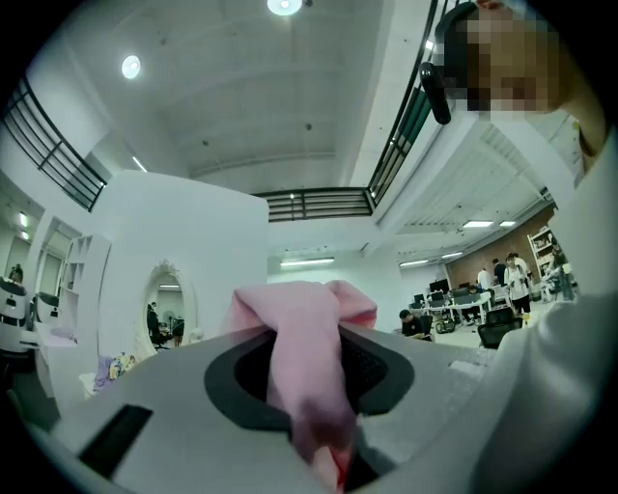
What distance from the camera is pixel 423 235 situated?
3025 millimetres

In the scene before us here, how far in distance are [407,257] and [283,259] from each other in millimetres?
4474

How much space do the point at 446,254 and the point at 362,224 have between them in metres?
5.08

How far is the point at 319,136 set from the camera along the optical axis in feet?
14.04

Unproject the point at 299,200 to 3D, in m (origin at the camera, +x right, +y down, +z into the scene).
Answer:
(-0.228, -1.060, 3.143)

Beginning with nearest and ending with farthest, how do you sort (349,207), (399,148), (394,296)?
(399,148)
(349,207)
(394,296)

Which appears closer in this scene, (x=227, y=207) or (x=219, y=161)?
(x=227, y=207)

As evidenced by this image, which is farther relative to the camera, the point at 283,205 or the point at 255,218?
the point at 283,205

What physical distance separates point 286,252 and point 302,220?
3.592 ft

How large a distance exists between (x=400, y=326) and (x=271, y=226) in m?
4.15

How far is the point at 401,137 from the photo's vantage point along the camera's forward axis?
189.7 cm

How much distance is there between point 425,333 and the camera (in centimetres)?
219.5

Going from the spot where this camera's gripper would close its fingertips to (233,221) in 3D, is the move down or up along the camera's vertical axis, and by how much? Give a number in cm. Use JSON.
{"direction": "up", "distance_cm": 24.5}

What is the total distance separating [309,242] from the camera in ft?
9.92

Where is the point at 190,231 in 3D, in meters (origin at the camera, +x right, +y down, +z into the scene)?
(-0.906, -0.128, 0.926)

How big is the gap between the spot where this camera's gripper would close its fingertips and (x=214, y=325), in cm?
89.8

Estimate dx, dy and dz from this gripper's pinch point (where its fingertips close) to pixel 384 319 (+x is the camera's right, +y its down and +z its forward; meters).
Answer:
(1.954, 1.846, 3.263)

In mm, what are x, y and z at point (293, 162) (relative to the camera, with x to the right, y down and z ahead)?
(-651, -3265, 5092)

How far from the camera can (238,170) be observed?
501.3 cm

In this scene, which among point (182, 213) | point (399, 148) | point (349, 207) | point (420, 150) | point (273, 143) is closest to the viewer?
point (182, 213)

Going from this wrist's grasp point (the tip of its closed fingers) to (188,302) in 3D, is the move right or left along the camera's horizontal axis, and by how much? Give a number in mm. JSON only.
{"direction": "left", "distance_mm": 723}

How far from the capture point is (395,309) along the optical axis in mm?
3487

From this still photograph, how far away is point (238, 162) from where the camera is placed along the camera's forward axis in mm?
4707

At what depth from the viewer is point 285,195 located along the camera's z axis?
3.19 metres

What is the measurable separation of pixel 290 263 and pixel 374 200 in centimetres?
249.0

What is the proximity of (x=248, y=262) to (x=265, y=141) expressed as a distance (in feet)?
17.02

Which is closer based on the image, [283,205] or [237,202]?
[237,202]
